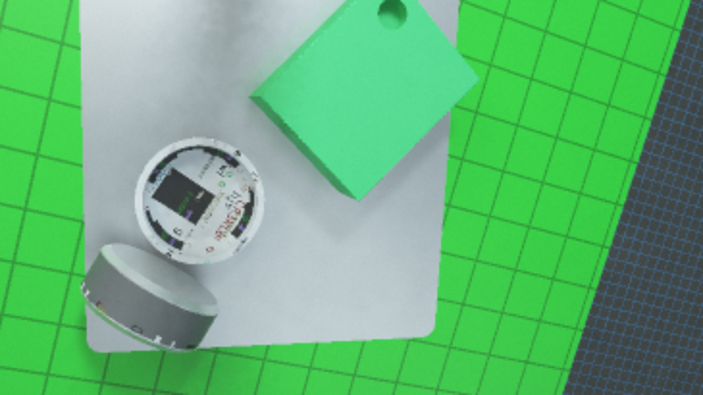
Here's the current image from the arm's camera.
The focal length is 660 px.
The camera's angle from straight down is 19 degrees.
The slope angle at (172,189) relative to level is 0 degrees.
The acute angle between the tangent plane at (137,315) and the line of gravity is 80 degrees.
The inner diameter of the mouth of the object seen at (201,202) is 0.076 m.
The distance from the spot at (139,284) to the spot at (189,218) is 0.086 m.
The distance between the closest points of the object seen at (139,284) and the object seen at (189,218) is 0.008 m.
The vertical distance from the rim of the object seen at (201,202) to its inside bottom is 0.019 m.
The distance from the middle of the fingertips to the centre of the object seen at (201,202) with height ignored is 0.014 m.
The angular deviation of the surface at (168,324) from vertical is 74 degrees.
